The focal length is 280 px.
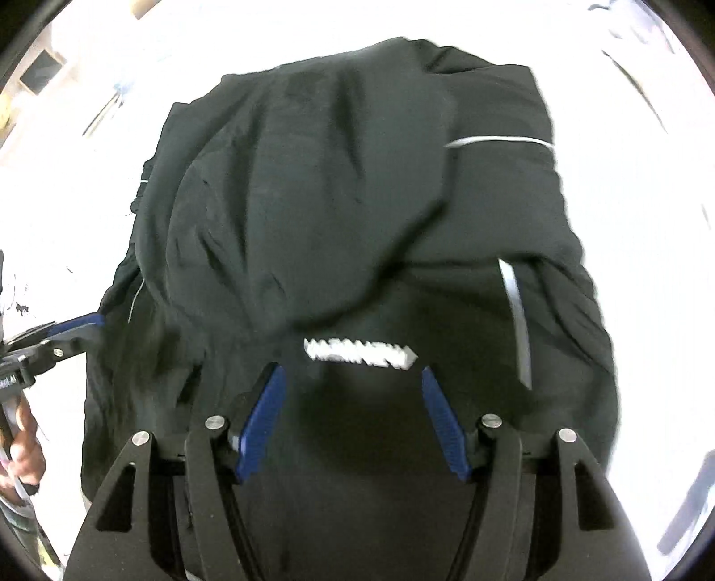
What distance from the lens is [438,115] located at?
13.2cm

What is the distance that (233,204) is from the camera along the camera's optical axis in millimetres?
155

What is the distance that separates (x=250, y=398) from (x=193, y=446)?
0.099ft

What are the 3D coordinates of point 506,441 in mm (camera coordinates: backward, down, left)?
(-68, 44, -46)

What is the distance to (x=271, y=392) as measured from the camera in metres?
0.094

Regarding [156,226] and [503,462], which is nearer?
[503,462]

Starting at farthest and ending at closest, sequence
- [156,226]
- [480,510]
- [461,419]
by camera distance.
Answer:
[156,226] → [461,419] → [480,510]

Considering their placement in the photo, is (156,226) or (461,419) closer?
(461,419)

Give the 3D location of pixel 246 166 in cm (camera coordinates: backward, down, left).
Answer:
(-15.7, -8.7, 7.5)

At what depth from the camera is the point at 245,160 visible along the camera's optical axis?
157 mm

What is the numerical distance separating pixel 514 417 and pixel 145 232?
0.285 meters

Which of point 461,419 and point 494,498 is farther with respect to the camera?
point 461,419

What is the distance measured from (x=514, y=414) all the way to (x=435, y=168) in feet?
0.451

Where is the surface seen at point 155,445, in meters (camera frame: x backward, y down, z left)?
(-0.057, 0.045, 0.062)

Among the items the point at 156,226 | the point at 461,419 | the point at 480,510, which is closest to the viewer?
the point at 480,510

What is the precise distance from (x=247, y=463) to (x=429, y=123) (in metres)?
0.180

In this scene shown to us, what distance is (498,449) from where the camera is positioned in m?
0.065

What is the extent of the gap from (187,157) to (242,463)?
8.69 inches

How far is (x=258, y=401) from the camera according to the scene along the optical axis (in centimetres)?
8.3

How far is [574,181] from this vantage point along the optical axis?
167 mm

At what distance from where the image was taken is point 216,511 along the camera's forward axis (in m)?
0.041

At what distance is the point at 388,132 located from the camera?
139 mm
